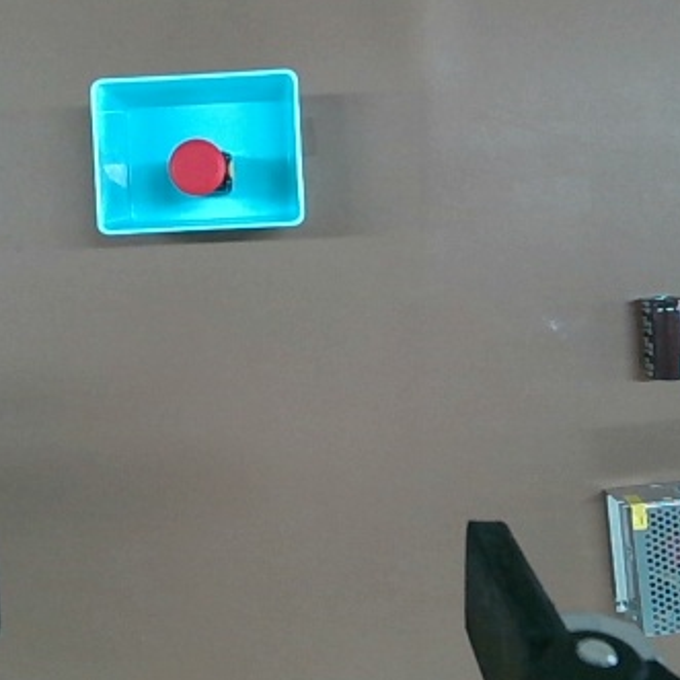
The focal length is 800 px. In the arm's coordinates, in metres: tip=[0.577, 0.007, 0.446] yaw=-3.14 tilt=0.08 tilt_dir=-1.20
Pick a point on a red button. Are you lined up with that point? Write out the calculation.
Red button: at (200, 167)
Where the gripper would land: (291, 315)
Offset right in the picture ≈ -0.058 m
Offset up in the picture ≈ 0.110 m
Picture right, in the arm's axes = (cos(yaw), sin(yaw)) = (cos(-3.14), sin(-3.14)) = (-1.000, -0.002)
Picture up, in the arm's axes = (-sin(yaw), cos(yaw)) = (0.002, -1.000)
Move = offset right × picture right + offset up × picture up = -0.058 × (-1.000, -0.002) + 0.110 × (0.002, -1.000) = (0.058, -0.110) m
New position = tip + move = (0.577, 0.007) + (0.058, -0.110) = (0.635, -0.103) m
Length of the move = √(0.058² + (-0.110)²) = 0.124 m
Lined up (within 0.02 m)? 0.124 ≥ 0.02, so no
